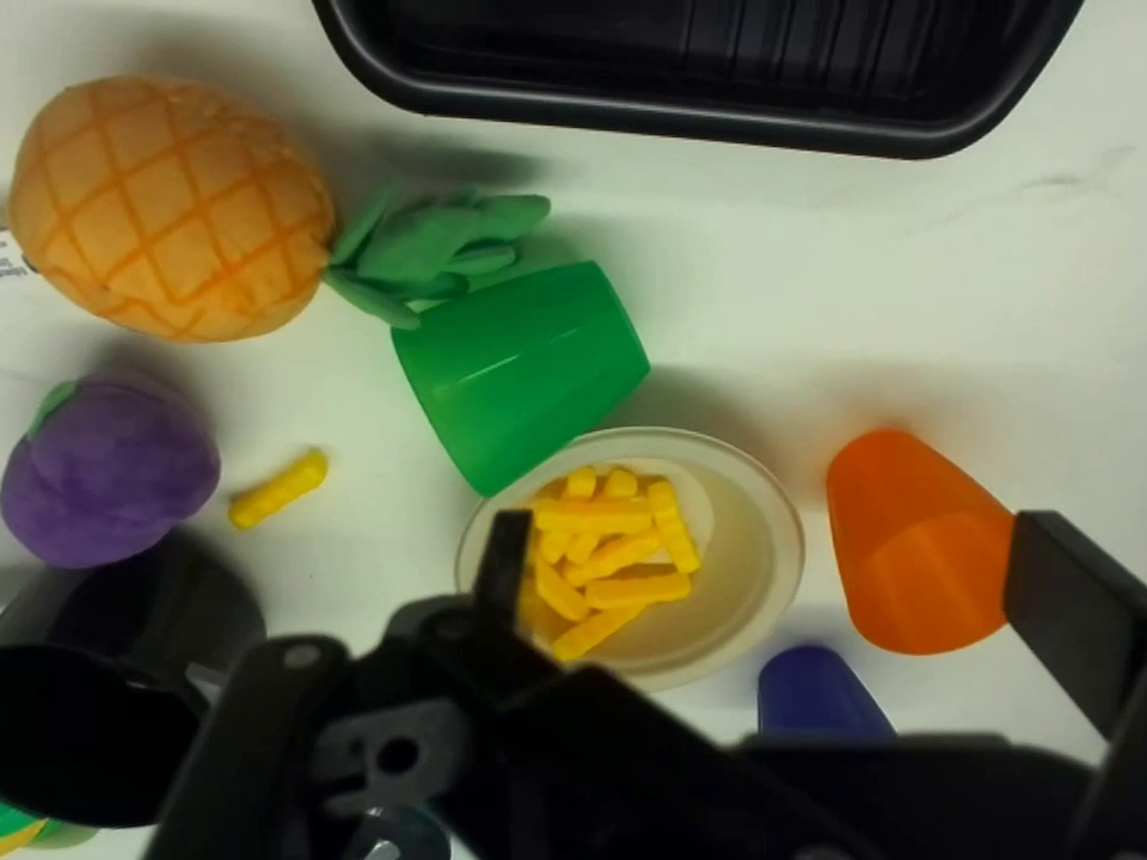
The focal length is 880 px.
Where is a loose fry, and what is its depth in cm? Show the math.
Position in the image: (280, 489)
Edges: (230, 519), (327, 459)
Size in the image = sqrt((327 - 230)^2 + (519 - 459)^2) = 114 px
Real size ≈ 5.3 cm
Depth = focal length * real size / size in the image = 880 * 5.3 / 114 = 40.9 cm
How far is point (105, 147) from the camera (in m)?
0.253
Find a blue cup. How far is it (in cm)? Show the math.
Position in the image: (819, 693)
Edges: (758, 692), (869, 692)
Size in the image = 869 - 758 = 111 px
Real size ≈ 5.6 cm
Depth = focal length * real size / size in the image = 880 * 5.6 / 111 = 44.4 cm
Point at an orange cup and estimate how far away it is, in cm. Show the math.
Position in the image: (914, 551)
Edges: (902, 429), (947, 652)
Size in the image = sqrt((947 - 902)^2 + (652 - 429)^2) = 227 px
Real size ≈ 9.9 cm
Depth = focal length * real size / size in the image = 880 * 9.9 / 227 = 38.4 cm
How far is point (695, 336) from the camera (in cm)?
37.6
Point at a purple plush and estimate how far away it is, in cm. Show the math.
Position in the image: (108, 471)
Edges: (44, 561), (174, 392)
Size in the image = sqrt((174 - 44)^2 + (561 - 392)^2) = 213 px
Real size ≈ 8.2 cm
Depth = focal length * real size / size in the image = 880 * 8.2 / 213 = 33.9 cm
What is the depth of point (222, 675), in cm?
36.2
